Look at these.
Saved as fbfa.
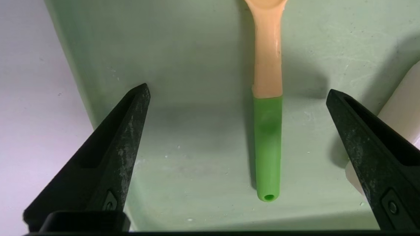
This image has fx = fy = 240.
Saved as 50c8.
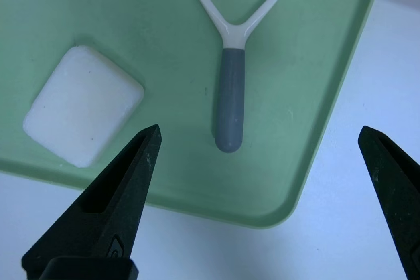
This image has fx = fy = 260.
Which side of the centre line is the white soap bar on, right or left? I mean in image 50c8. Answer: left
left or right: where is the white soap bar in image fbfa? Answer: right
